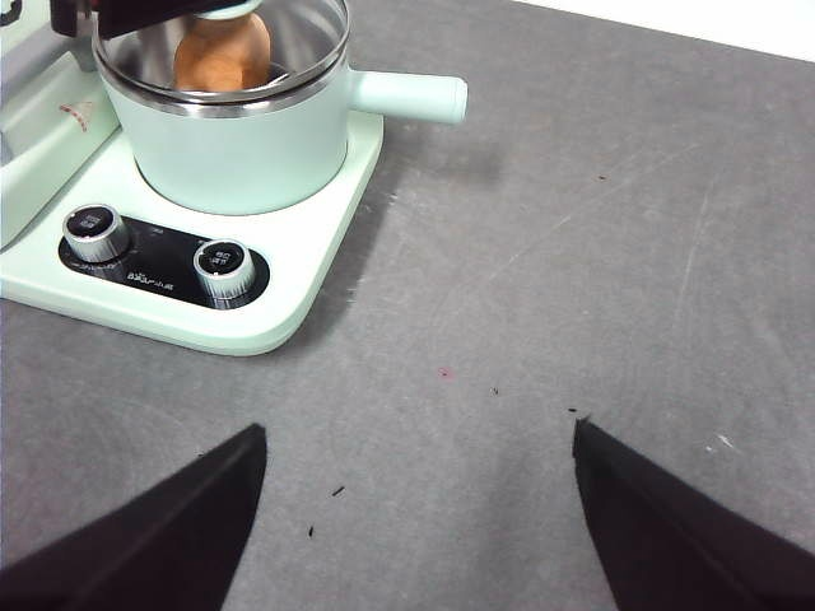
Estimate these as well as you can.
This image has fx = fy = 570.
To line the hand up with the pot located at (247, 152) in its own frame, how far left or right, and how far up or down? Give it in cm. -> It's 10 centimeters to the left and 3 centimeters up.
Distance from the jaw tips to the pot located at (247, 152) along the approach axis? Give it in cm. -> 26 centimeters from the fingertips.
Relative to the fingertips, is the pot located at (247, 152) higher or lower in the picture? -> The pot located at (247, 152) is higher in the picture.
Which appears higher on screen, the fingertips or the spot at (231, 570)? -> The fingertips are higher in the 2D image.
